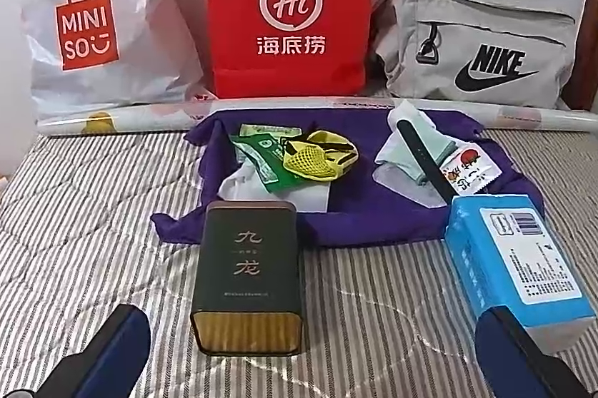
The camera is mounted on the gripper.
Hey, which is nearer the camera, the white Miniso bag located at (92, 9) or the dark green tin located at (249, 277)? the dark green tin
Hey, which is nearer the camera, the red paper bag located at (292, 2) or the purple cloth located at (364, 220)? the purple cloth
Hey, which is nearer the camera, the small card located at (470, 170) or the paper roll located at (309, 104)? the small card
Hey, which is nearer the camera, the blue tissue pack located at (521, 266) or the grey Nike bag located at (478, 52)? the blue tissue pack
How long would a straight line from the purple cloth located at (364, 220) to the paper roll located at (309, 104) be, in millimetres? 219 mm
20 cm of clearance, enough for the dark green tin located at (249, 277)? yep
